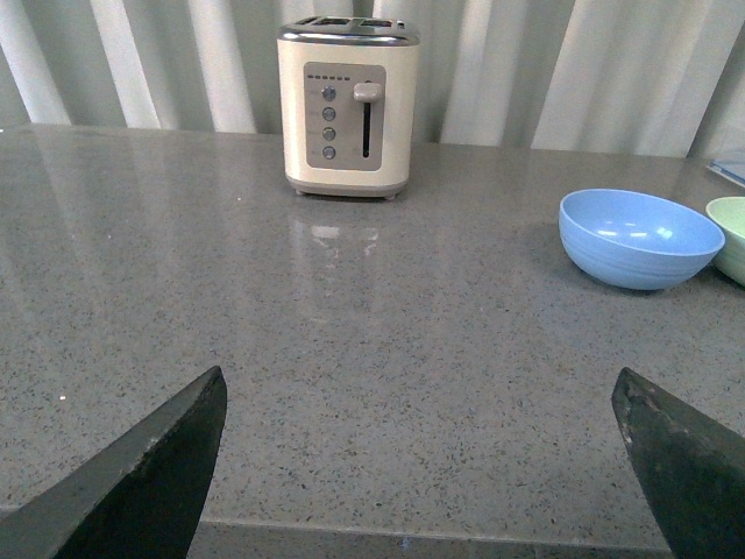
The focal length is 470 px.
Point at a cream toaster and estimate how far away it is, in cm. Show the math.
Location: (347, 69)
Edge pixels: (282, 104), (412, 109)
Size in the image = √((412 - 282)² + (109 - 104)²) = 130 px
Actual size ≈ 14.0 cm
Depth = focal length × actual size / size in the image = 470 × 14.0 / 130 = 50.6 cm
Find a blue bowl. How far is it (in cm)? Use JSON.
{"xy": [630, 253], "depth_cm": 36.0}
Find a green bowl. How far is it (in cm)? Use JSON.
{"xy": [725, 212], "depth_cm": 46.4}
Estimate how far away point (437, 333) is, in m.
0.350
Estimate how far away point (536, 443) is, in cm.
26.8
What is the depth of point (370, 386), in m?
0.301
